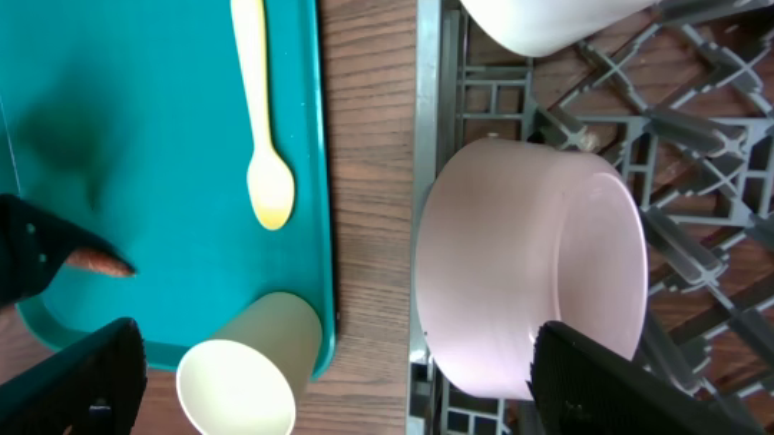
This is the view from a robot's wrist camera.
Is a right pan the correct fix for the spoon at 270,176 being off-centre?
no
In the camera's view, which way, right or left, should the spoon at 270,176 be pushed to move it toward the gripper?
right
